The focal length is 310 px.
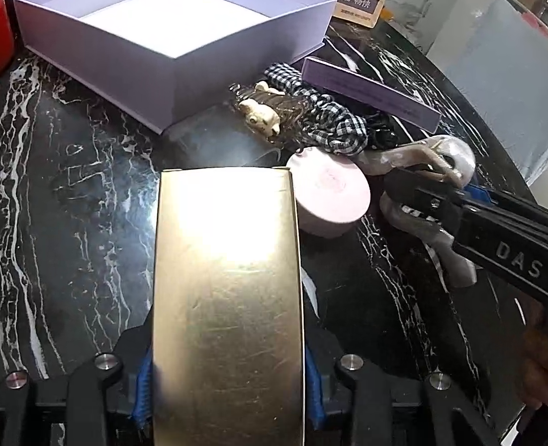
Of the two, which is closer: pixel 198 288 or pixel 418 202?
pixel 198 288

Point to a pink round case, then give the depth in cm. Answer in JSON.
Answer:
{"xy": [330, 197], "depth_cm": 15.7}

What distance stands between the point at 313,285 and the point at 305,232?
3.0 cm

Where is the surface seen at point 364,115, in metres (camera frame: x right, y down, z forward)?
(0.056, -0.063, 0.171)

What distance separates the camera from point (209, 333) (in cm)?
8.1

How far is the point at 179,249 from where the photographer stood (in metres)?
0.088

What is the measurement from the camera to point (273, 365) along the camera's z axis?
8.1cm

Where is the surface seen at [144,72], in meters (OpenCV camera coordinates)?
(-0.067, -0.082, 0.142)

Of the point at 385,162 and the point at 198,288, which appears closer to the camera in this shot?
the point at 198,288

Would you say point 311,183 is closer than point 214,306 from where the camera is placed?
No

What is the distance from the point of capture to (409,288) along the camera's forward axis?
0.170 meters

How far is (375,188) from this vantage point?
0.201 m

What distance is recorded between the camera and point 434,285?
0.579 ft

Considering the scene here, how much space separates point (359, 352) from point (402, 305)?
0.041 m

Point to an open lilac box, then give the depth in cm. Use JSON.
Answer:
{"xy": [177, 28], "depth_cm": 24.1}

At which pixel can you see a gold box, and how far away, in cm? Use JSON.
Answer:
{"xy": [227, 320], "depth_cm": 8.3}

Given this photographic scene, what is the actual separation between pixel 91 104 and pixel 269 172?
0.517ft

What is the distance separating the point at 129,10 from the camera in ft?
0.809

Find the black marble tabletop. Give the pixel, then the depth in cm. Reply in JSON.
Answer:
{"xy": [66, 195], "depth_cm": 13.9}

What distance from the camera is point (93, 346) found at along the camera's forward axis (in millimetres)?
110

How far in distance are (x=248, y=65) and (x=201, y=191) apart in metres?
0.138
